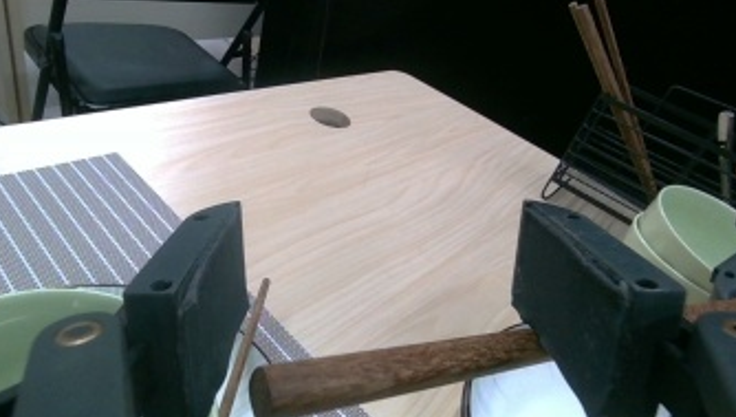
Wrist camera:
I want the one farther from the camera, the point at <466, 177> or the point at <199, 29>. The point at <199, 29>.
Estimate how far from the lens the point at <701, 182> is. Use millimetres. 490mm.
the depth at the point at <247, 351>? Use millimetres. 237mm.
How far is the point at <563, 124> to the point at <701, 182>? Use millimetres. 671mm.
